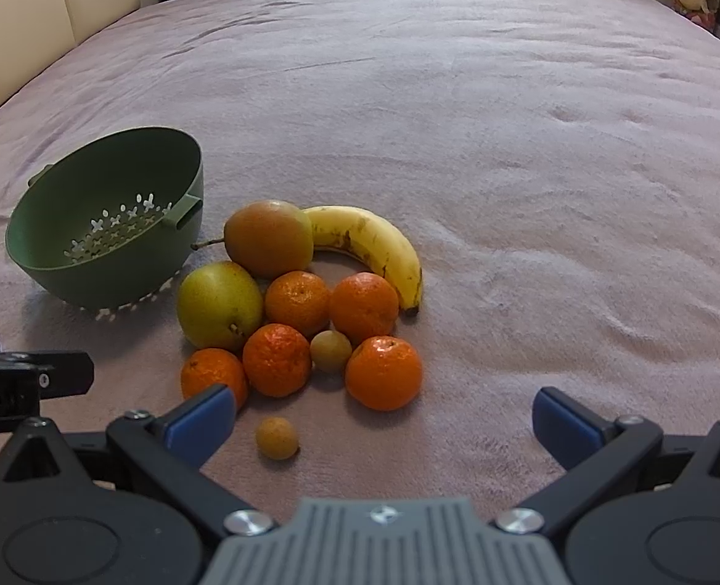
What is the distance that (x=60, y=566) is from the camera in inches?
1.69

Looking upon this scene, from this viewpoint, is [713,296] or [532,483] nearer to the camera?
[532,483]

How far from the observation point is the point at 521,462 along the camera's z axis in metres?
0.244

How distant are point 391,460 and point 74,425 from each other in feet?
0.768

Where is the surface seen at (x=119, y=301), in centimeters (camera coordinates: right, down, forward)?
(-19.5, 0.8, 33.8)

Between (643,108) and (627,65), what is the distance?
0.643ft

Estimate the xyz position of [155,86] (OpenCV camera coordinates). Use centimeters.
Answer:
(-37.8, -37.1, 72.6)

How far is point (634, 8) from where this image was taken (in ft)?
3.100

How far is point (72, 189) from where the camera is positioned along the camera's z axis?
0.402 metres

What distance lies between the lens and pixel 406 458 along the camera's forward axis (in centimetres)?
25.8

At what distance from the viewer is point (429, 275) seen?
35.3cm

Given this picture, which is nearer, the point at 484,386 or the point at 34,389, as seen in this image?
the point at 34,389

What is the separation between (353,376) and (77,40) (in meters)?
1.552

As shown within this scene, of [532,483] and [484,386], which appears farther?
[484,386]

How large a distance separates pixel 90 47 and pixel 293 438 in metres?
1.433

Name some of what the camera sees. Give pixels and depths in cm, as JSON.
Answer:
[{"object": "green pear", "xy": [219, 304], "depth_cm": 29.6}, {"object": "green colander", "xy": [107, 216], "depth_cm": 43.8}, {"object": "brownish pear", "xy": [267, 238], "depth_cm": 32.1}, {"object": "banana", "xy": [373, 241], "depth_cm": 34.6}, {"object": "small tan fruit", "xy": [331, 351], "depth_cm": 28.9}]

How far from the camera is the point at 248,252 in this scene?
324 millimetres

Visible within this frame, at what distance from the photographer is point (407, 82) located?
23.55 inches
